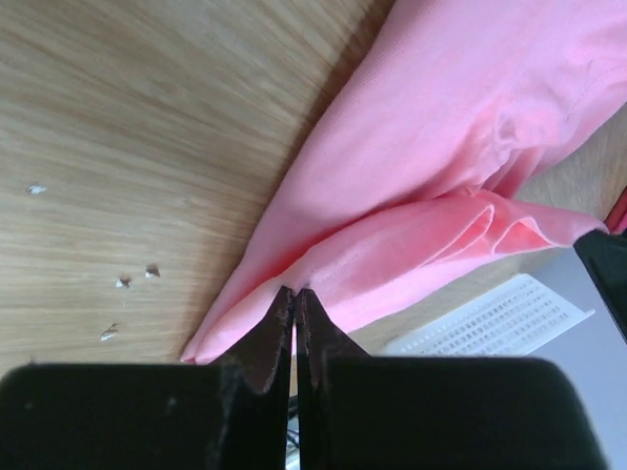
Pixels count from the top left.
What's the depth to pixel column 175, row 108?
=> Maybe 0.107m.
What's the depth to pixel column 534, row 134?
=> Maybe 0.196m.
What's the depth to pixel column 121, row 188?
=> Maybe 0.120m.
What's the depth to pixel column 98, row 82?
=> Maybe 0.091m.
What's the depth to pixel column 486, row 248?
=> Maybe 0.215m.
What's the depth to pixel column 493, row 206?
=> Maybe 0.200m.
